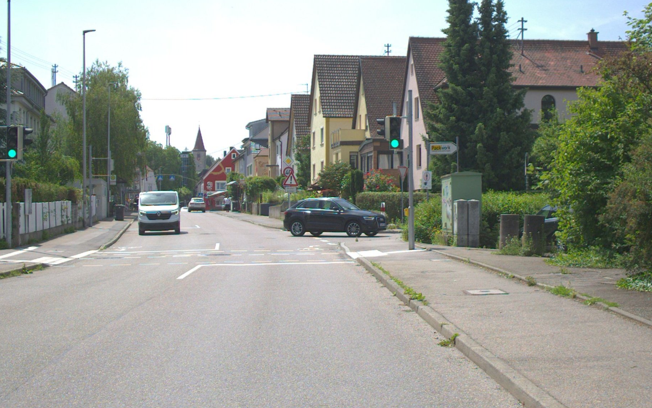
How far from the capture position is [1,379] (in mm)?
10119

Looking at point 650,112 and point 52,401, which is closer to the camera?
point 52,401

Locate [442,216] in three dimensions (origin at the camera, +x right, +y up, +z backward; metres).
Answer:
(3.82, -0.42, -40.25)

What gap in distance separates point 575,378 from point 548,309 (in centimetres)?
530

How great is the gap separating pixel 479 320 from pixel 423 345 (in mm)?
1395

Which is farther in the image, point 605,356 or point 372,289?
point 372,289

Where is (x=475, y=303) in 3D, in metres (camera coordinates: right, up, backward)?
(1.92, -1.27, -15.74)

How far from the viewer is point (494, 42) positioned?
58177mm

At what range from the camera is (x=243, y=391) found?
9.38 m

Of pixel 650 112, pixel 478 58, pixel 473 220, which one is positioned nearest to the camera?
pixel 650 112

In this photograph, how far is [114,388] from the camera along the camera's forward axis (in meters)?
9.62

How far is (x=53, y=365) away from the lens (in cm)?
1091

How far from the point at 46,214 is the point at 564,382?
118 feet

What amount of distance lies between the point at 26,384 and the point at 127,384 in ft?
2.69

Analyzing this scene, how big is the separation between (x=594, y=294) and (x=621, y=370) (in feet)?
20.2

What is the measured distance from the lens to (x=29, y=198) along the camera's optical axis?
4038 cm

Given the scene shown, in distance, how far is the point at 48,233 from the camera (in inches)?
1724

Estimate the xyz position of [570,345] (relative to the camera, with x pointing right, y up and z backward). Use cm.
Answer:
(223, -128, -1123)

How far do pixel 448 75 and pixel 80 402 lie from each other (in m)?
64.5

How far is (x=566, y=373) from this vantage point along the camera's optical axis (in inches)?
374

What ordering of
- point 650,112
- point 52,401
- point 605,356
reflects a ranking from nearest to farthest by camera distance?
1. point 52,401
2. point 605,356
3. point 650,112

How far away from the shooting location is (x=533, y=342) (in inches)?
452

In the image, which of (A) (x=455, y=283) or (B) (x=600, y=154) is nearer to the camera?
(A) (x=455, y=283)
